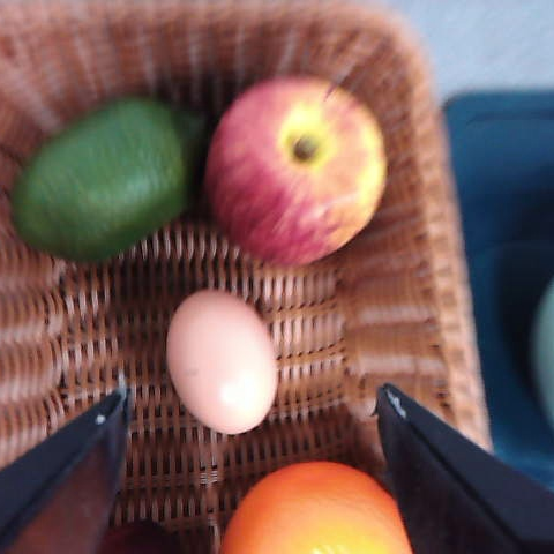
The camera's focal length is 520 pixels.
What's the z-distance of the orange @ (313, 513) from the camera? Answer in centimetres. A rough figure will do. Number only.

19

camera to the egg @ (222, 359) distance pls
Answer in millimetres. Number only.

204

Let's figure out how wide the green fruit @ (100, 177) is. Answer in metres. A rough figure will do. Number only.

0.05

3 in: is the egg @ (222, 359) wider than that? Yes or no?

No.

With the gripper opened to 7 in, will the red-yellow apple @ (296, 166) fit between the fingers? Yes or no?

Yes.

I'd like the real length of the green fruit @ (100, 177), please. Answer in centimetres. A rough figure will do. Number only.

9

